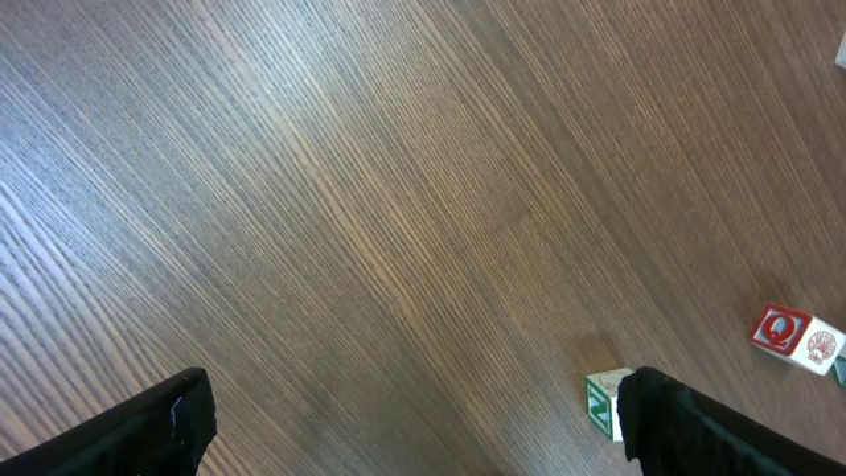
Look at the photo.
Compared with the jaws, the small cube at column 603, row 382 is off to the right.
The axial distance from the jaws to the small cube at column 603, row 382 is 13 centimeters.
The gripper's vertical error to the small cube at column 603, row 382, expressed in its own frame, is 12 centimeters down.
